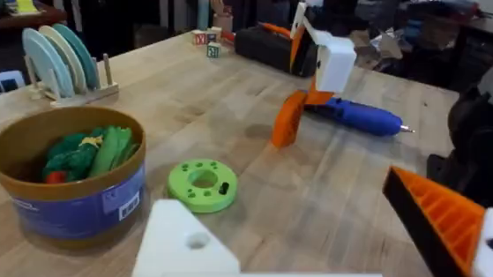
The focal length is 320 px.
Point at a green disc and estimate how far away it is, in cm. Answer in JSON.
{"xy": [202, 179], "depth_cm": 42.5}
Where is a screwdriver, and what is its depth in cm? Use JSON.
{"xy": [369, 118], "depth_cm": 57.0}
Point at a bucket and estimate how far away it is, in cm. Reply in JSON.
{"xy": [78, 213], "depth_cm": 26.5}
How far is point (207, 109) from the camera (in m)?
0.598
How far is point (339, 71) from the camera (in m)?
0.399
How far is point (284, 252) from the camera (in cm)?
35.1
